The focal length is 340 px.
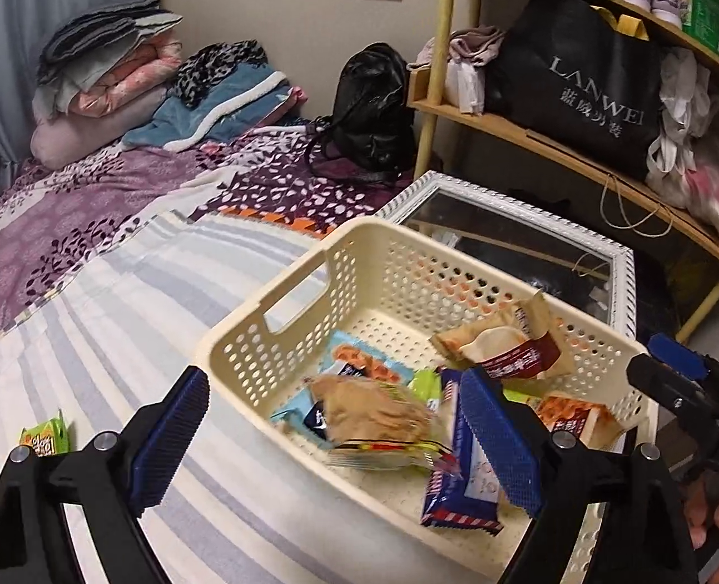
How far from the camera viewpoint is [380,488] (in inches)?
9.09

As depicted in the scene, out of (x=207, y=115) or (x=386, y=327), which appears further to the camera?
(x=207, y=115)

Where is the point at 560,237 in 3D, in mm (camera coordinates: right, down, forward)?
(334, -85, 493)

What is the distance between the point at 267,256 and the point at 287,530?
0.313m

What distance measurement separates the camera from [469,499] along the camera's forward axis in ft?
0.536

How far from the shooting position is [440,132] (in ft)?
2.808

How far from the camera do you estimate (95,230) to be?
1.949 feet

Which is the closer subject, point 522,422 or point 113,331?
point 522,422

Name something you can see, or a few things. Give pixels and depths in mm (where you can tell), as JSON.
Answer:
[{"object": "cream perforated basket", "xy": [280, 352], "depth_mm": 260}, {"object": "wooden shelf", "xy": [560, 153], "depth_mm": 490}, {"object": "green snack pack", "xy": [46, 439]}, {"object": "cookie bag", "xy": [375, 414], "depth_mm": 189}]

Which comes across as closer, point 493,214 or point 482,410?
point 482,410

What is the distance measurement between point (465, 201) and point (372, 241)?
0.338 meters

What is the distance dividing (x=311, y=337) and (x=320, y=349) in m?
0.027

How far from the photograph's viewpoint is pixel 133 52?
2.511 ft

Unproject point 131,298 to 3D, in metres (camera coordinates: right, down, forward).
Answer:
(-0.293, 0.012, 0.372)

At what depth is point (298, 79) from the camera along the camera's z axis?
0.992 meters

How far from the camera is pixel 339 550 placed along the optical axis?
0.194m

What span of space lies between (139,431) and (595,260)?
1.925 feet

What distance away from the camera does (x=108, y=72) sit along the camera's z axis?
0.728 metres
